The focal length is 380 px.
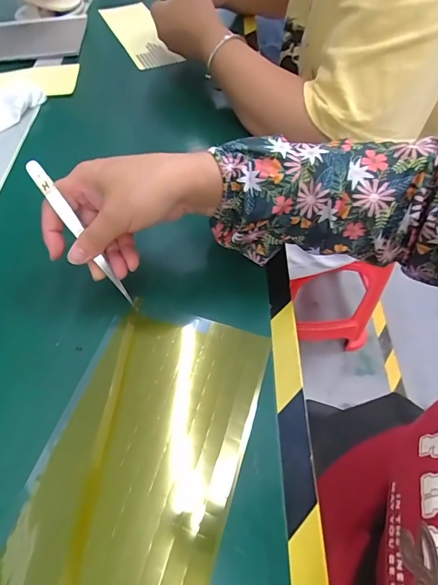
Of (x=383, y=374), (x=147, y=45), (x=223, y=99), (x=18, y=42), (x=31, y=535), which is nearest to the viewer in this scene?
(x=31, y=535)

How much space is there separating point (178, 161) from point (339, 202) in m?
0.120

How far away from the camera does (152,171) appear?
260mm

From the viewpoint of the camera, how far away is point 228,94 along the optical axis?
1.548ft

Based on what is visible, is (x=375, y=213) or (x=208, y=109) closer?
(x=375, y=213)

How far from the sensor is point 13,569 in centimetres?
23.3

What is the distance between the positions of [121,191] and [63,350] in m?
0.145

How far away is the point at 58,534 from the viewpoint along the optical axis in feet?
0.839

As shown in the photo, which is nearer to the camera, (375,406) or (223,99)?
(375,406)

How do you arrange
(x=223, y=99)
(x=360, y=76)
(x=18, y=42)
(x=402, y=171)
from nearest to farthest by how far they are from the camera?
(x=402, y=171)
(x=360, y=76)
(x=223, y=99)
(x=18, y=42)

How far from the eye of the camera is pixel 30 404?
28.7 cm

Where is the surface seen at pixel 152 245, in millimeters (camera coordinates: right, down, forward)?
(-65, -46, 360)

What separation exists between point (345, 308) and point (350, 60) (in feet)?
3.147

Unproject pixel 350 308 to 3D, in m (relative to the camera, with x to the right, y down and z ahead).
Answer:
(0.413, 0.049, 1.255)

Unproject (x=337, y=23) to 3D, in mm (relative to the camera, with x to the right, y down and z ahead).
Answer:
(118, -272, 388)

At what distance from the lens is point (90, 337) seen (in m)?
0.312

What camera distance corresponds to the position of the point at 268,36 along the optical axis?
1.034 meters

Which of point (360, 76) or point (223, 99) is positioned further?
point (223, 99)

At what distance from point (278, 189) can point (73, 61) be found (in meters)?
0.489

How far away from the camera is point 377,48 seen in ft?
1.201

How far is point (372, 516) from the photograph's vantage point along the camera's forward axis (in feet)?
0.937

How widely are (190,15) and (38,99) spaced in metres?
0.228

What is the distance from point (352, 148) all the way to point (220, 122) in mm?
279
